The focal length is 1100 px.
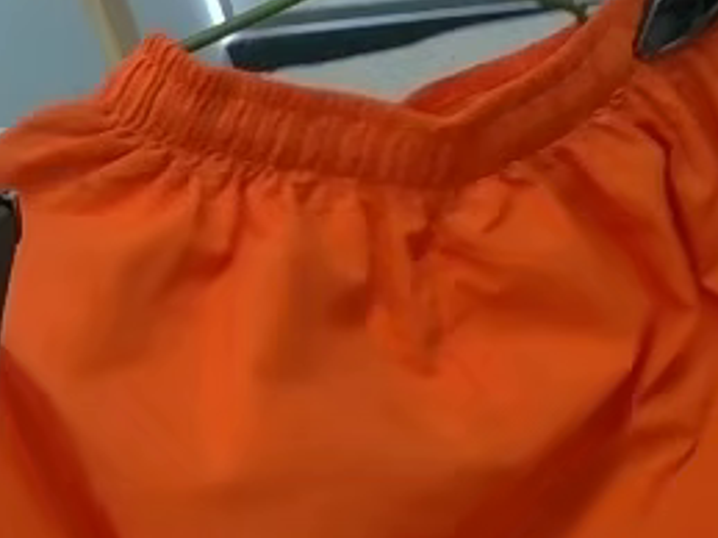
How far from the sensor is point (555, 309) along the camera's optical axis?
312 millimetres

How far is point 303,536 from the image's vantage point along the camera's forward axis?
0.263 metres

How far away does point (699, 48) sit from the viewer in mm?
353

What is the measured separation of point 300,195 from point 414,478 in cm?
7.7

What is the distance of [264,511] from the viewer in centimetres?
26.0

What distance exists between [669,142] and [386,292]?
109 millimetres

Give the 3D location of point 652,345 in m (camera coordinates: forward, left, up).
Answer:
(0.332, -0.086, -0.022)

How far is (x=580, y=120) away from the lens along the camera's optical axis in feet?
1.102

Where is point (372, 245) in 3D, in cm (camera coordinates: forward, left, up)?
(29.5, -0.3, 0.7)

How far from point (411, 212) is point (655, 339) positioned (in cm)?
8.6

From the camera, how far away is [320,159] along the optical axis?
0.290m

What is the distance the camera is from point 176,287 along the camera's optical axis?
267 millimetres

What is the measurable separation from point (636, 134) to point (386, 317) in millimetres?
104

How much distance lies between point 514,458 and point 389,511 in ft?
0.124

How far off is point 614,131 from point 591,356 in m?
0.071

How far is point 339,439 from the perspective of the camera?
0.883ft

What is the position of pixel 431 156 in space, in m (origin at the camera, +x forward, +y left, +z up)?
(0.305, -0.020, 0.032)

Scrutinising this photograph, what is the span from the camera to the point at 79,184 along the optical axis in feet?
0.885
